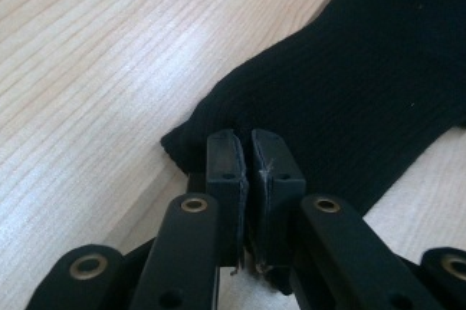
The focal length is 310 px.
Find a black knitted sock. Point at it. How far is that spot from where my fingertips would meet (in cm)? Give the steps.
Where the fingertips would meet: at (239, 167), depth: about 11.4 cm
Black knitted sock: at (360, 88), depth: about 13.5 cm
Ahead = object depth - fingertip depth = 13.5 - 11.4 = 2.1 cm
Right of the fingertips: about 5.4 cm
Down from the fingertips: about -3.3 cm
Distance = sqrt(ahead^2 + right^2 + down^2) = sqrt(2.1^2 + 5.4^2 + (-3.3)^2) = 6.7 cm
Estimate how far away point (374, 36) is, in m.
0.154
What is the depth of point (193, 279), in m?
0.052
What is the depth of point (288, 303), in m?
0.105
